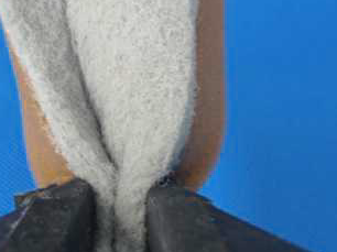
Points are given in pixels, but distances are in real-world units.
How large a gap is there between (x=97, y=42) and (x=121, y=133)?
0.022 m

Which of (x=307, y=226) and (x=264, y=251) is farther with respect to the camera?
(x=307, y=226)

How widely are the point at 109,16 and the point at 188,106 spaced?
0.092 ft

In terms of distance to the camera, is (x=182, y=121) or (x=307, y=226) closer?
(x=182, y=121)

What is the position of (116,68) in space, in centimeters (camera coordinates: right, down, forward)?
(-1.1, -1.2, 15.5)

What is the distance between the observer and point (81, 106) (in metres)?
0.155

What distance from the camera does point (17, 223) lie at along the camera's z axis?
0.107m

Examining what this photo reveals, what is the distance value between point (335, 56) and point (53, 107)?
176 mm

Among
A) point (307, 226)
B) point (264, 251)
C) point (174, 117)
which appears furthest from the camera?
point (307, 226)

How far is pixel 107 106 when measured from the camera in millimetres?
154

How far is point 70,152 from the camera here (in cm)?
14.8

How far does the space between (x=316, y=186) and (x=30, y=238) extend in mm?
192

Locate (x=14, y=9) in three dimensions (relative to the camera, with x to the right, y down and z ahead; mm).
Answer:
(-34, -26, 158)

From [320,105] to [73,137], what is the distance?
163 mm

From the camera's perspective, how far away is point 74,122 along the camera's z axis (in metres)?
0.150

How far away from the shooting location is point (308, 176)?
277 mm

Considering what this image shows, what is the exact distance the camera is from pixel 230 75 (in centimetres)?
29.6

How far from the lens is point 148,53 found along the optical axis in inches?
6.05

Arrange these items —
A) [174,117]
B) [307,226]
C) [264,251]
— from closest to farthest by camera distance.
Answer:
[264,251], [174,117], [307,226]

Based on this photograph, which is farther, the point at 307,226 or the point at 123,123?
the point at 307,226

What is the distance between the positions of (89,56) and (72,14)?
0.011m

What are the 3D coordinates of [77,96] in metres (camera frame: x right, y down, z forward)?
(-0.020, -0.006, 0.155)

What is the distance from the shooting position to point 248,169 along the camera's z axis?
27.6cm
